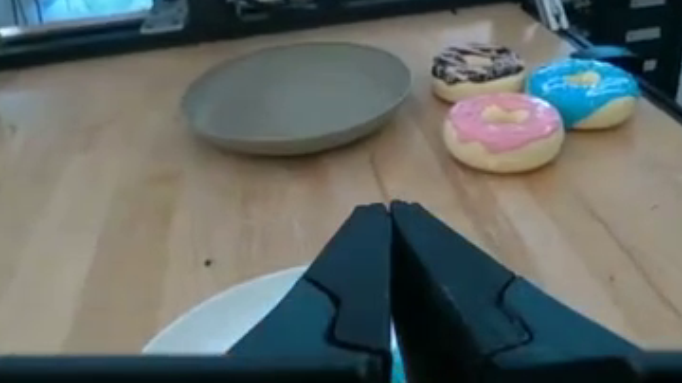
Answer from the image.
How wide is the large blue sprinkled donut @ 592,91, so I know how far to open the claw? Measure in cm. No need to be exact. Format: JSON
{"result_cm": 8}
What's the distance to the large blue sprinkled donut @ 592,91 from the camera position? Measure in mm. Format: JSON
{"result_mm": 460}
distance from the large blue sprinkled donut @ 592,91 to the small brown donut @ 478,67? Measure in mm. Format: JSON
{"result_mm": 97}
